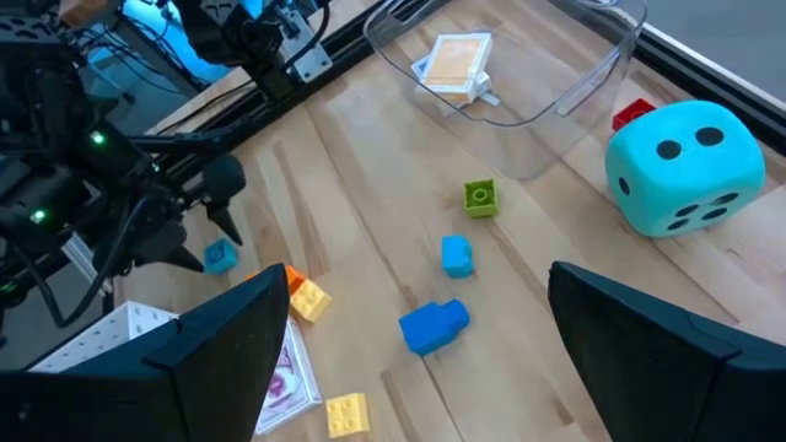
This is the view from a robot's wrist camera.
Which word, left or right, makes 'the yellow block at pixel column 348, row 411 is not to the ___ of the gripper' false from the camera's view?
left

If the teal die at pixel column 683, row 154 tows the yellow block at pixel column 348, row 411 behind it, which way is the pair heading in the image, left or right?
right

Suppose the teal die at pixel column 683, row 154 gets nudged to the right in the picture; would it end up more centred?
no

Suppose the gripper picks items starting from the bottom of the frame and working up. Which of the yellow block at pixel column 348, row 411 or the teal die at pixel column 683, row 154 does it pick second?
the teal die

